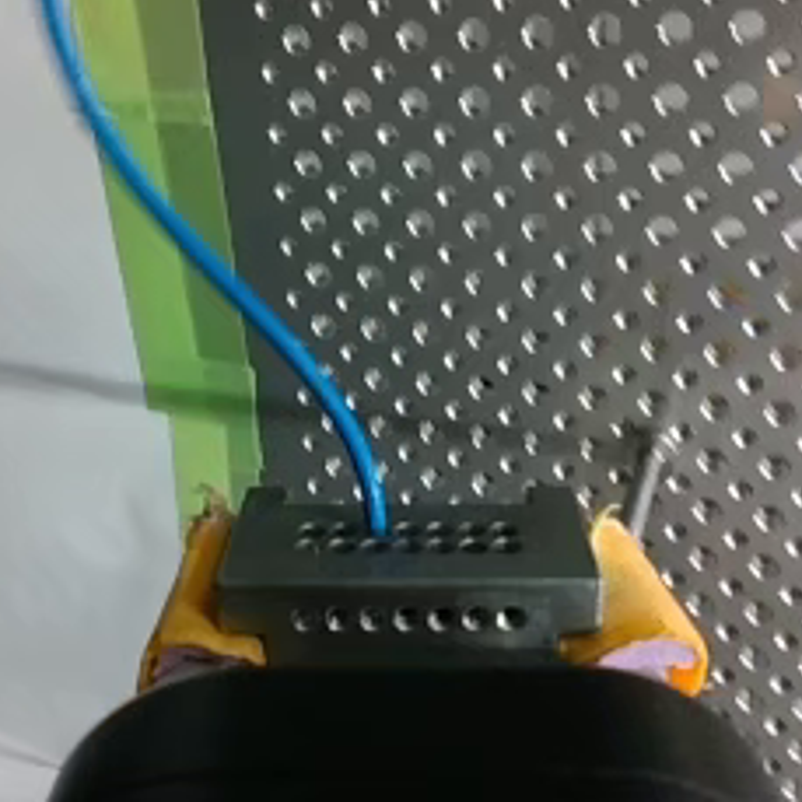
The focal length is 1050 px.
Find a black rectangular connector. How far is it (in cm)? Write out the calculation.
Pixel: (415, 558)
Edges: (218, 576), (597, 576)
Apparent size = 597 - 218 = 379 px
Physical size ~ 4.0 cm
Distance from the camera = focal length * physical size / apparent size = 1050 * 4.0 / 379 = 11.1 cm
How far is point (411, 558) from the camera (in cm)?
11.4
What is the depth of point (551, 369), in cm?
36.4
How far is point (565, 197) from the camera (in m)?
0.34
